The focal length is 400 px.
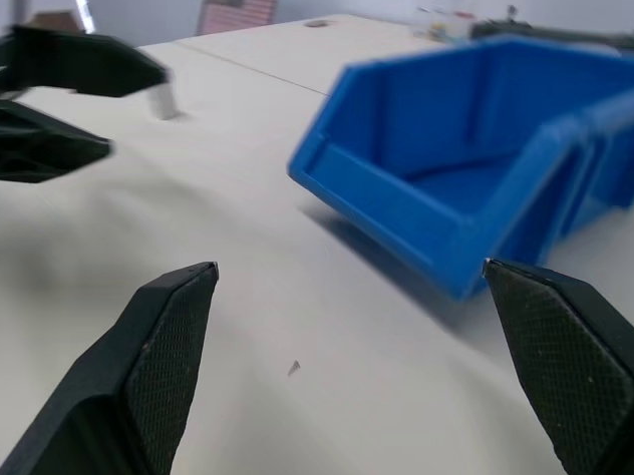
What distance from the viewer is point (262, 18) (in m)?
0.846

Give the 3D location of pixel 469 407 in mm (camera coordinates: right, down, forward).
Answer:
(50, 55, 127)

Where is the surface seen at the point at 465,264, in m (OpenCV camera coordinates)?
(0.050, 0.009, 0.133)

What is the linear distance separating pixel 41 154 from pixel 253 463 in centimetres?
12.3

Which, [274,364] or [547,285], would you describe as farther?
[274,364]

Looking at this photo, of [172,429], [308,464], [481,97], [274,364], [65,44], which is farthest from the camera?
[481,97]

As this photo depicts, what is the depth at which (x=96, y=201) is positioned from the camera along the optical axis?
239 millimetres

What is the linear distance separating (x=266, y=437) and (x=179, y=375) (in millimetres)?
58

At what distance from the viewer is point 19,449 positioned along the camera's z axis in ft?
0.172

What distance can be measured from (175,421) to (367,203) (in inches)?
4.81

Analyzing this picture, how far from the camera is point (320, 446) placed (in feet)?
0.394

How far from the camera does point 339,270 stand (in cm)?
19.0

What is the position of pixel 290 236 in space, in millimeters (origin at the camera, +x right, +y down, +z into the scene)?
(-14, 0, 210)

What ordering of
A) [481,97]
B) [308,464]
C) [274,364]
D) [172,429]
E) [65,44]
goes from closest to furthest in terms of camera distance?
[172,429]
[308,464]
[274,364]
[65,44]
[481,97]

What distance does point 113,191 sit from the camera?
0.812 ft

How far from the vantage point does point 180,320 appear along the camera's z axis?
0.076m

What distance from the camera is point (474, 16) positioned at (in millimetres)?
547

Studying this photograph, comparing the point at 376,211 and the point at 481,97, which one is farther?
the point at 481,97

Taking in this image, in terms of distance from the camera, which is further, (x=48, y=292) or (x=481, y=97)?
(x=481, y=97)

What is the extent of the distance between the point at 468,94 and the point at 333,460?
20.4cm

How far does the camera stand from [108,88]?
0.631 feet

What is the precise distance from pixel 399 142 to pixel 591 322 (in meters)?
0.166

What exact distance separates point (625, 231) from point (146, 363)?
0.238m
